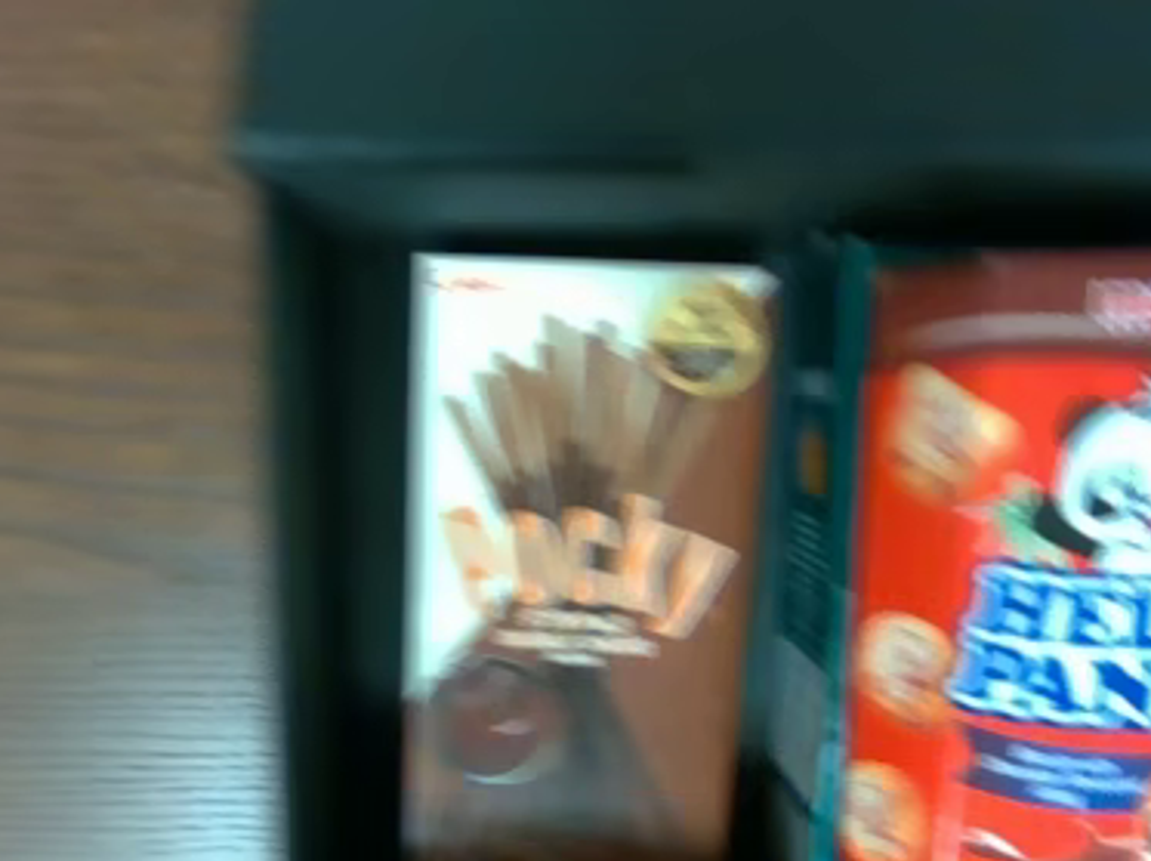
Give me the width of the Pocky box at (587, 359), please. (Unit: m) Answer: 0.078 m.
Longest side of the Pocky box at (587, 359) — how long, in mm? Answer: 139 mm.
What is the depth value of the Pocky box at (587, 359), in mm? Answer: 222 mm.
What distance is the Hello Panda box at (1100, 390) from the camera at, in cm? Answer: 16.2 cm.
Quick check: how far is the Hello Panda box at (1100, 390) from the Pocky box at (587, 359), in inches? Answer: 3.9 in.
